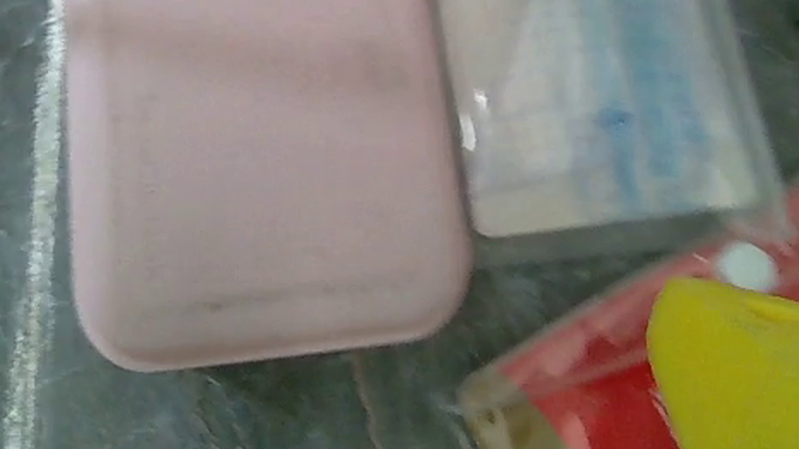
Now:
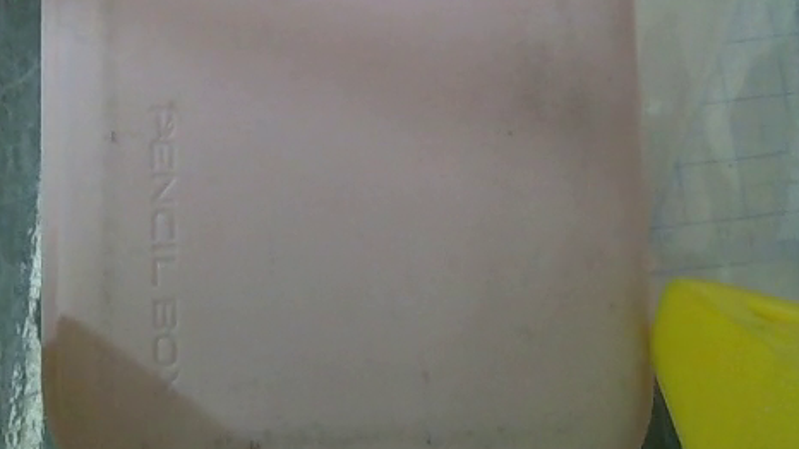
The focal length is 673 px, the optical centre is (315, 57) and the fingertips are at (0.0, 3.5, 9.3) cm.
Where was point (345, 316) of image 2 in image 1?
[268, 218]
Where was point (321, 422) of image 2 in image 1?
[258, 287]
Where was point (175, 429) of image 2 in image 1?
[162, 302]
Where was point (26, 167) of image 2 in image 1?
[50, 167]
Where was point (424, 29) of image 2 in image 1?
[303, 39]
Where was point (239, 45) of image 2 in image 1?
[191, 58]
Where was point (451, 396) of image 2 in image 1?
[339, 260]
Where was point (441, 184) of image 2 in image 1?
[321, 130]
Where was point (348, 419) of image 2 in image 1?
[275, 283]
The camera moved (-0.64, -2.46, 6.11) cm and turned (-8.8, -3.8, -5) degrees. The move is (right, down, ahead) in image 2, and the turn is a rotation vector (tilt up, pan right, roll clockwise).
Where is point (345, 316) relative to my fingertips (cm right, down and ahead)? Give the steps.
Same point in image 1: (268, 218)
Lens distortion: small
Without the rotation = (268, 218) rotated by (8.8, 3.8, 5) degrees = (304, 109)
Parallax in y = 109 - 316 = -207 px
Pixels from centre = 109 - 57 = 52 px
Depth = (focal length * move down - pixels from centre * move ahead) / parallax = (673 * (-2.46) - 52 * 6.11) / (-207) = (-1655.58 - 317.72) / (-207) = -1973.3 / (-207) = 9.5 cm
Right of the camera = (x - centre x) * depth / focal length = (345 - 315) * 9.5 / 673 = 0.4 cm
Down from the camera = (y - centre y) * depth / focal length = (316 - 57) * 9.5 / 673 = 3.7 cm
Offset = (right, down, depth) - fingertips = (0.4, 3.7, 9.5) - (0.0, 3.5, 9.3) = (0.4, 0.2, 0.2) cm
If I closed now, would that point be between the fingertips? yes
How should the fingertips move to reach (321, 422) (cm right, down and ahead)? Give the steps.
Same point in image 1: (258, 287)
Lens distortion: small
Without the rotation = (258, 287) rotated by (8.8, 3.8, 5) degrees = (290, 172)
Parallax in y = 172 - 422 = -250 px
Pixels from centre = 172 - 57 = 115 px
Depth = (focal length * move down - pixels from centre * move ahead) / parallax = (673 * (-2.46) - 115 * 6.11) / (-250) = (-1655.58 - 702.65) / (-250) = -2358.23 / (-250) = 9.4 cm
Right of the camera = (x - centre x) * depth / focal length = (321 - 315) * 9.4 / 673 = 0.1 cm
Down from the camera = (y - centre y) * depth / focal length = (422 - 57) * 9.4 / 673 = 5.1 cm
Offset = (right, down, depth) - fingertips = (0.1, 5.1, 9.4) - (0.0, 3.5, 9.3) = (0.1, 1.6, 0.1) cm
If I closed now, would that point be between the fingertips? maybe
